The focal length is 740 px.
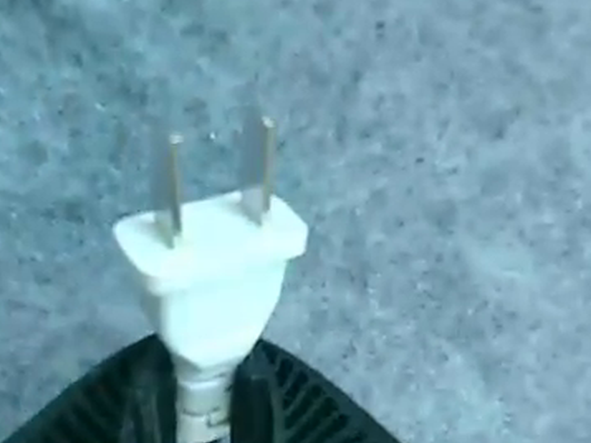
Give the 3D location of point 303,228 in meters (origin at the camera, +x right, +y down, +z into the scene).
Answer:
(0.001, 0.001, 0.108)

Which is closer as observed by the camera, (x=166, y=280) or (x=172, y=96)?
(x=166, y=280)

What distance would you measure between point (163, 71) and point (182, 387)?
0.053 meters

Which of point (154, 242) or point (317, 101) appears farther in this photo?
point (317, 101)

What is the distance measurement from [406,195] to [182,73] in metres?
0.045

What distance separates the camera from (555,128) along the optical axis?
136mm

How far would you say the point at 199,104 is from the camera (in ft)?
0.417

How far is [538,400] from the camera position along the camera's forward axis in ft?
0.475

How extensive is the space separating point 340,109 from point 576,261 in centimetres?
5.3

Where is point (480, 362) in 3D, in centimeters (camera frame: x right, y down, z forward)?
(3.5, 2.7, 14.2)

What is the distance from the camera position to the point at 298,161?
0.131m

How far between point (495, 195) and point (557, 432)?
4.8 centimetres

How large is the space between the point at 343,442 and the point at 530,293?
5.7 centimetres

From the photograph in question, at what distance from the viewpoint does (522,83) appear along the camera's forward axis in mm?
134

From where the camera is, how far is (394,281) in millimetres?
137

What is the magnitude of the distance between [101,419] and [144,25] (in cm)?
6.4

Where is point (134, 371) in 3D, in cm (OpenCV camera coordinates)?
(-2.5, 2.3, 11.3)

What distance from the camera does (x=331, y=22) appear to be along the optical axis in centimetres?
12.8

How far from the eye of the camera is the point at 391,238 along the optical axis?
0.135 metres

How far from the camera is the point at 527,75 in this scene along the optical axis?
13.4 cm
